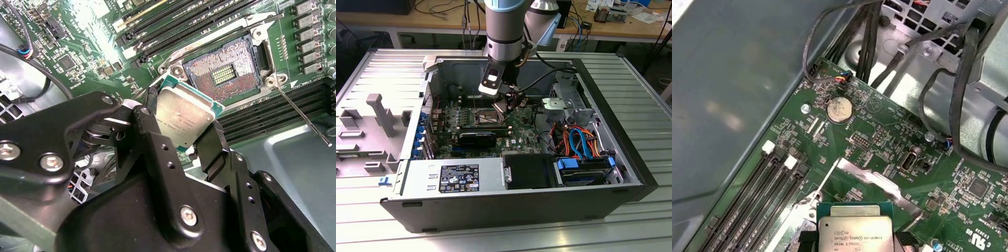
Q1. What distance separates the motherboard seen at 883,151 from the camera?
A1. 212 mm

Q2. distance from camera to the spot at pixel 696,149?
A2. 141 mm

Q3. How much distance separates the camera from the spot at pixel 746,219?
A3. 207 mm

